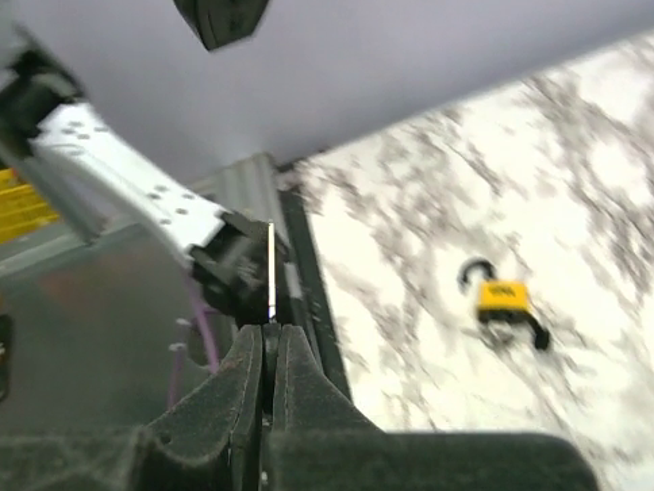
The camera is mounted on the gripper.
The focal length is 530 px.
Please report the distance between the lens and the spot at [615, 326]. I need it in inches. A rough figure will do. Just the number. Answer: 20
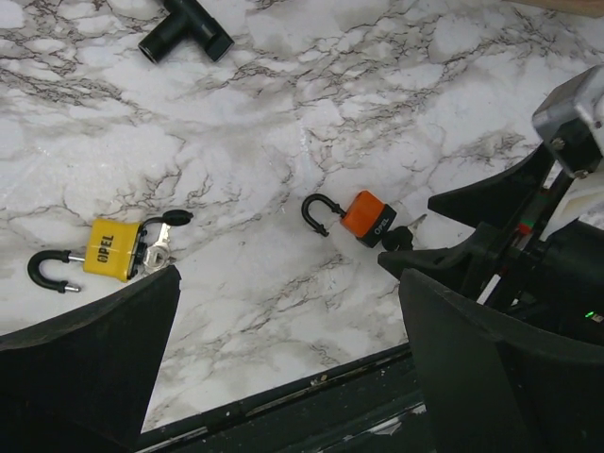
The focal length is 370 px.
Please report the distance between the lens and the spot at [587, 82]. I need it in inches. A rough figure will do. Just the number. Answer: 7
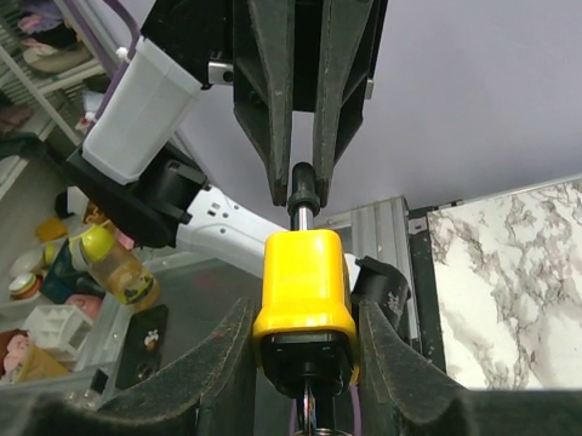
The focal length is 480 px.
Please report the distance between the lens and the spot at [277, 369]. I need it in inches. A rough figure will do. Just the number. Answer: 5
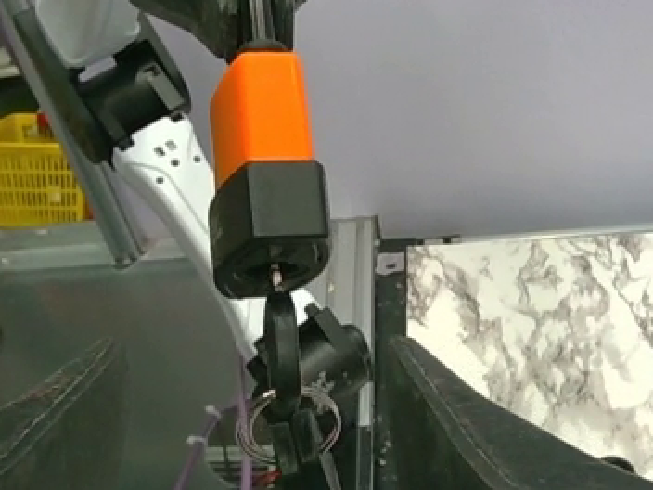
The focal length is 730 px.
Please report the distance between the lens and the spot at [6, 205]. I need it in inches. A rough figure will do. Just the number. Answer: 75
